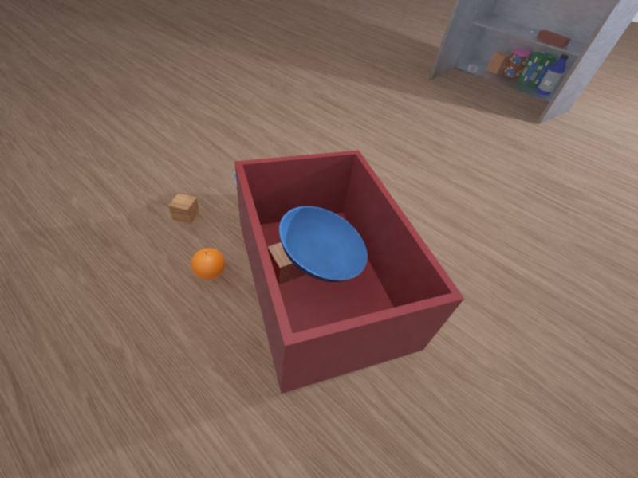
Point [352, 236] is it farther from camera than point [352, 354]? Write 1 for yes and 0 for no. 1
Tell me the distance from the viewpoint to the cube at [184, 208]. 69.8 centimetres
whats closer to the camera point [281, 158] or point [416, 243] Point [416, 243]
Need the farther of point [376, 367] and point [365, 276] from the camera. Point [365, 276]
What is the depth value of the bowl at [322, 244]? 65.9 centimetres
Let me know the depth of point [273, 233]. 73.2 centimetres
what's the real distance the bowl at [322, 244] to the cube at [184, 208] 30.7 centimetres
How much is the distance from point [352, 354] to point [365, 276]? 22.5 centimetres
